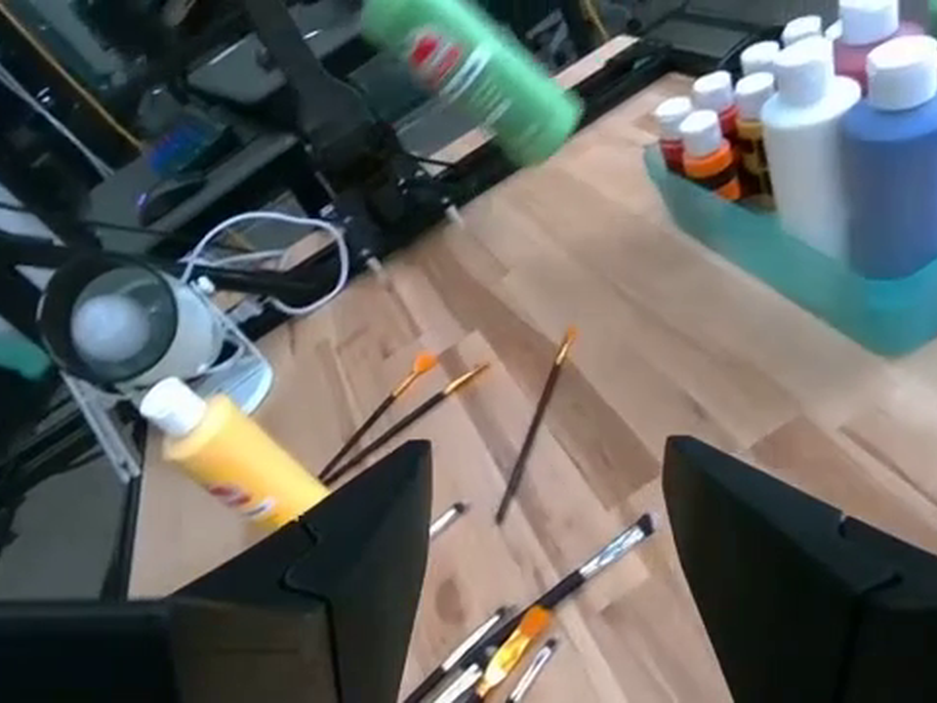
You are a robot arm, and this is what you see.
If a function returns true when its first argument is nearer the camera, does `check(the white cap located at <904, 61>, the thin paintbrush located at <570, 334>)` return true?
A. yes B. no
A
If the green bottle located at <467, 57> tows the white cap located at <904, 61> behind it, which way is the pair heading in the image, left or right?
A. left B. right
A
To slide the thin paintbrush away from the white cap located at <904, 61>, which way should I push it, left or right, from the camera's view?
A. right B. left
B
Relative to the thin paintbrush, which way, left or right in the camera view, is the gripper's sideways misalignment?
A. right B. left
B
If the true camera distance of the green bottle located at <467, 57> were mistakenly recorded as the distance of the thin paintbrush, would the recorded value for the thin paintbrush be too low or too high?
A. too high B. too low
B
